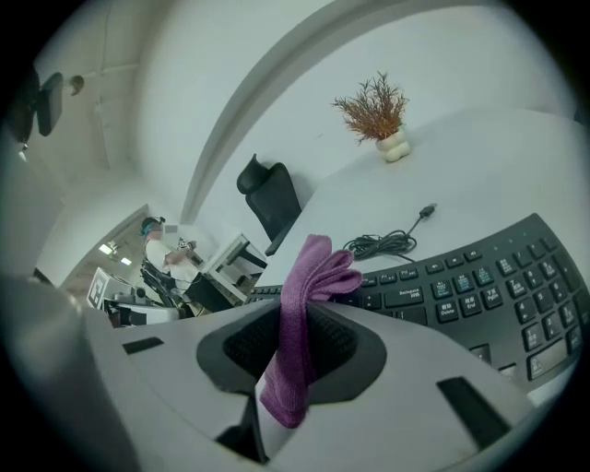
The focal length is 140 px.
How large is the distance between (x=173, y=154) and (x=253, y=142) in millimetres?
915

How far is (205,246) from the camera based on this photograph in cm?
230.7

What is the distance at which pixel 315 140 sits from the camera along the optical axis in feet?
2.411

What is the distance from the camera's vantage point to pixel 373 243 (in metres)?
0.172

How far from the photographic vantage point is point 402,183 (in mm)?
251

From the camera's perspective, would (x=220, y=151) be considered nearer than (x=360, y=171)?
No

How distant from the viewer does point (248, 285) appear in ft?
7.269

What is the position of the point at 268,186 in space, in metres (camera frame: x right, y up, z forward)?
(-0.176, 0.320, 0.929)

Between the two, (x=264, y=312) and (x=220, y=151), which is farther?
(x=220, y=151)

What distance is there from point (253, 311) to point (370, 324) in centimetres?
7.0

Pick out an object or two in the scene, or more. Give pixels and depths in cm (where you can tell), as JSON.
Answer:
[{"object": "small potted dry plant", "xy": [387, 115], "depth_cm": 29.2}, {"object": "cloth", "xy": [304, 318], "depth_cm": 9.4}, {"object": "keyboard", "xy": [479, 287]}]

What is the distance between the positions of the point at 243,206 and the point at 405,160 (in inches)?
49.93

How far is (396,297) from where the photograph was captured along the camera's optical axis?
0.100 meters

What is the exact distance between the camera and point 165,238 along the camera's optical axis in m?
2.177

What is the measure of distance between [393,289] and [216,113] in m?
1.154

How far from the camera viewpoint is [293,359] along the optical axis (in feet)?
0.270

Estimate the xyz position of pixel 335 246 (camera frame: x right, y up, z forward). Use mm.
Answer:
(77, -26, 254)

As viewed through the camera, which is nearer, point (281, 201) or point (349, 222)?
point (349, 222)
